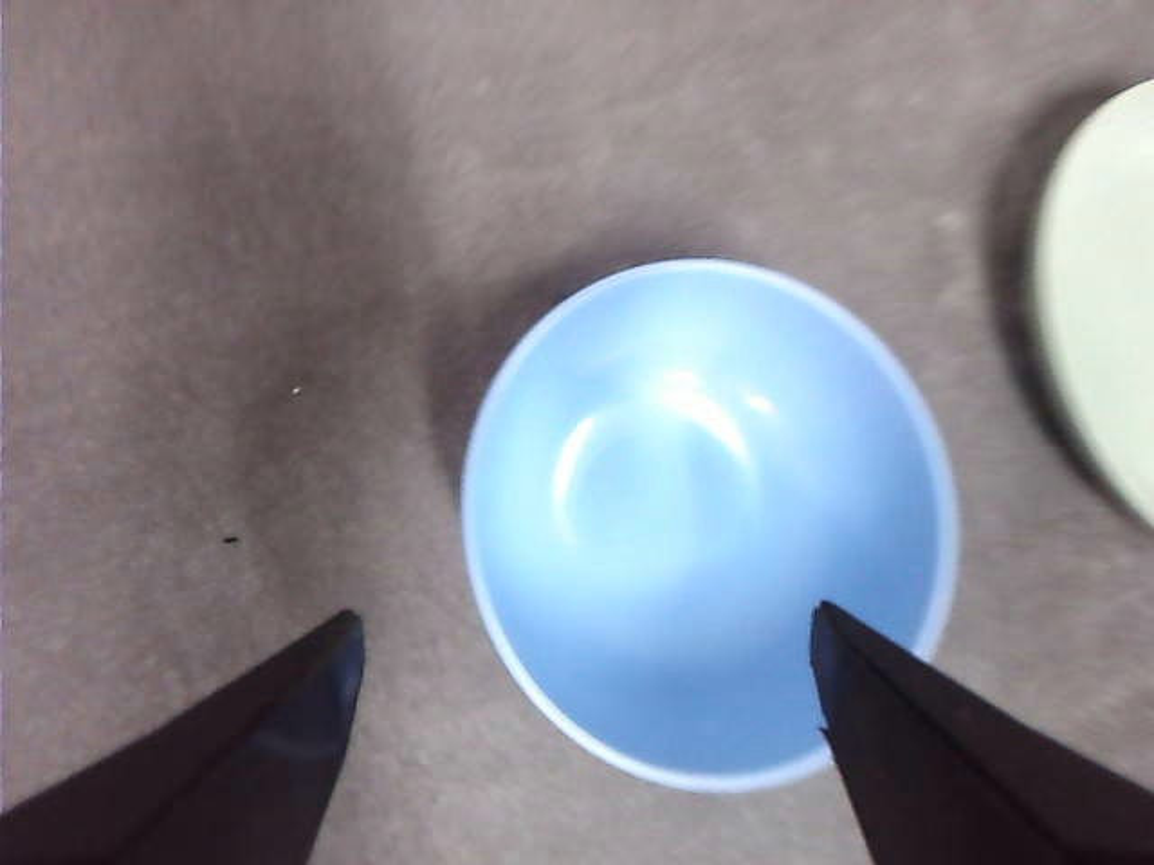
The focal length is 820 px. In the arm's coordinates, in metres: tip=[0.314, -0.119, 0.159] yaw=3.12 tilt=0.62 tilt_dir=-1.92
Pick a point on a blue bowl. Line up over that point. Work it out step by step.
Blue bowl: pixel (707, 458)
Spot straight below the gripper: (519, 627)
Gap right in the picture ~ 0.065 m
Gap up in the picture ~ 0.052 m
Picture right, in the arm's axes = (cos(yaw), sin(yaw)) = (cos(3.12), sin(3.12)) = (-1.000, 0.022)
Picture up, in the arm's axes = (-sin(yaw), cos(yaw)) = (-0.022, -1.000)
Move = gap right * picture right + gap up * picture up = 0.065 * (-1.000, 0.022) + 0.052 * (-0.022, -1.000) = (-0.066, -0.051) m
Goal = tip + move = (0.314, -0.119) + (-0.066, -0.051) = (0.248, -0.170) m
Length of the move = sqrt((-0.066)**2 + (-0.051)**2) = 0.083 m
Lined up to begin with (within 0.02 m)? 0.083 >= 0.02, so no
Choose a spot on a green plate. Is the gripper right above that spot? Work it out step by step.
Green plate: pixel (1095, 220)
Spot straight below the gripper: (519, 627)
Gap right in the picture ~ 0.227 m
Gap up in the picture ~ 0.151 m
Picture right, in the arm's axes = (cos(yaw), sin(yaw)) = (cos(3.12), sin(3.12)) = (-1.000, 0.022)
Picture up, in the arm's axes = (-sin(yaw), cos(yaw)) = (-0.022, -1.000)
Move = gap right * picture right + gap up * picture up = 0.227 * (-1.000, 0.022) + 0.151 * (-0.022, -1.000) = (-0.230, -0.146) m
Goal = tip + move = (0.314, -0.119) + (-0.230, -0.146) = (0.084, -0.265) m
Length of the move = sqrt((-0.230)**2 + (-0.146)**2) = 0.272 m
Lined up (within 0.02 m)? 0.272 >= 0.02, so no
